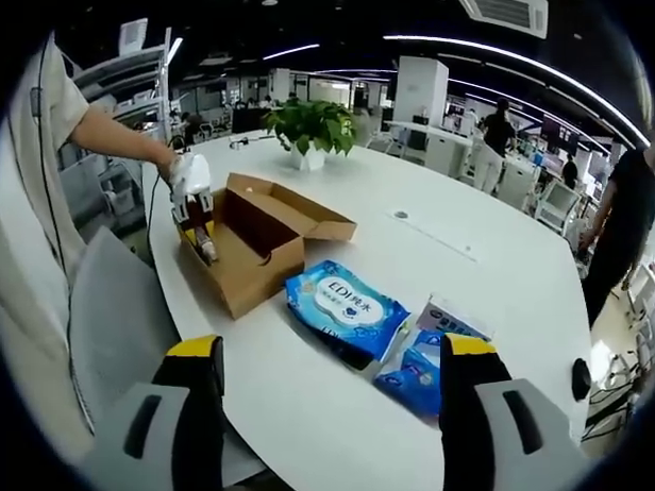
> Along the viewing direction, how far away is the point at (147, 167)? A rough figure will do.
approximately 1.05m
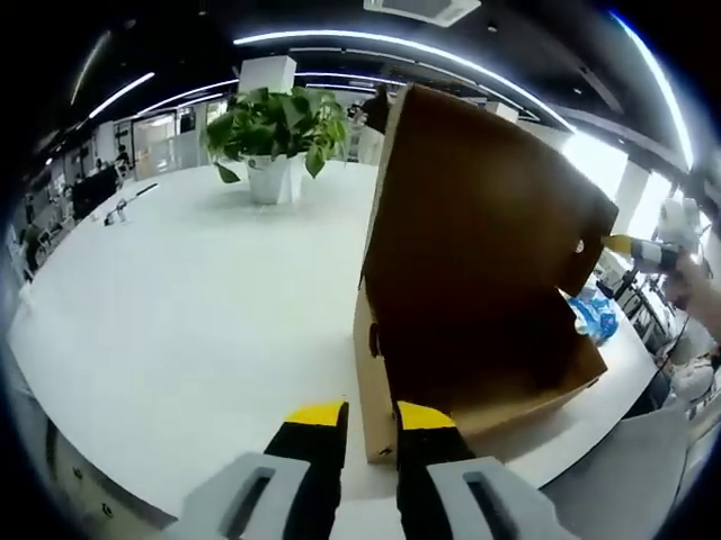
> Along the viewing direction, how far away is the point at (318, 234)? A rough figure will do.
approximately 0.43m
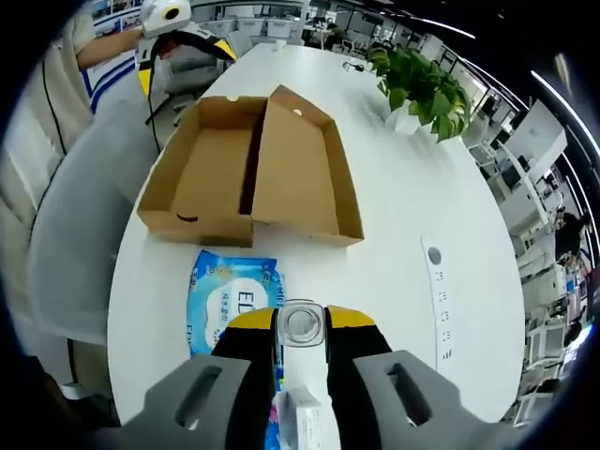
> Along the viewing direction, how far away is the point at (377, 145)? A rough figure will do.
approximately 0.48m
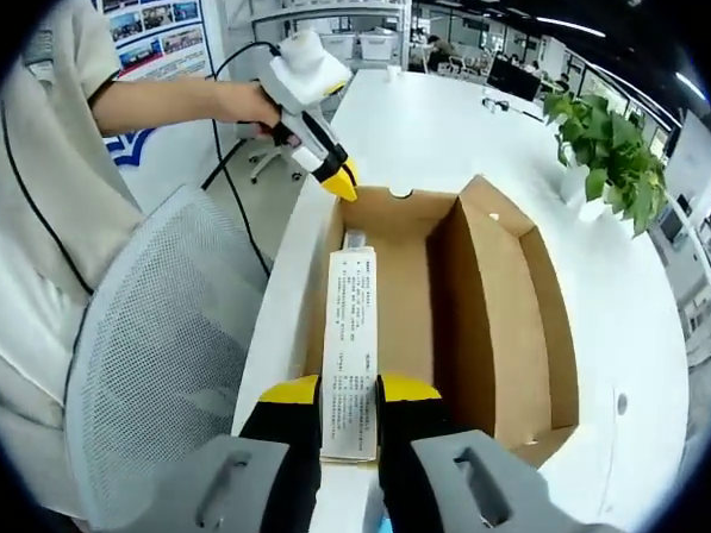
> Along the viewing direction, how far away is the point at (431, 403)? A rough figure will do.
approximately 0.08m
